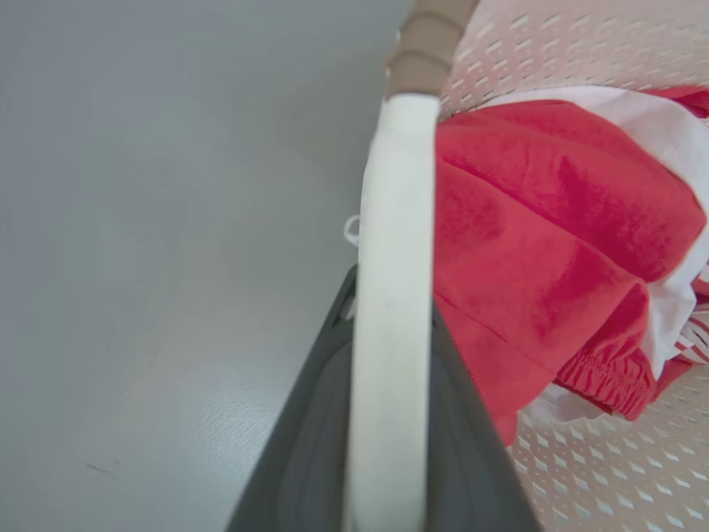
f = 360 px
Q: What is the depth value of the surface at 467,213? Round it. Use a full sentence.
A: Measured from the camera, the surface at 467,213 is 5 inches away.
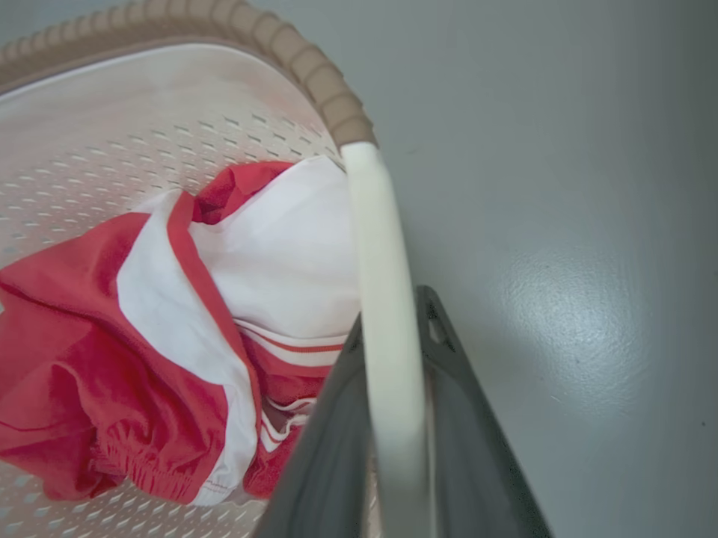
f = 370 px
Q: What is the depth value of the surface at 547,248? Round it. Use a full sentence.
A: Measured from the camera, the surface at 547,248 is 8 inches away.
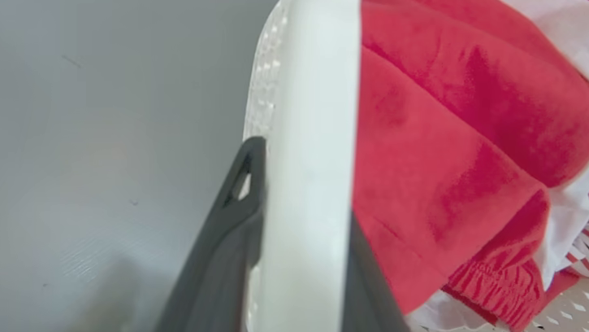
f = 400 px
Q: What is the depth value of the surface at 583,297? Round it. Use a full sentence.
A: Measured from the camera, the surface at 583,297 is 9 inches away.
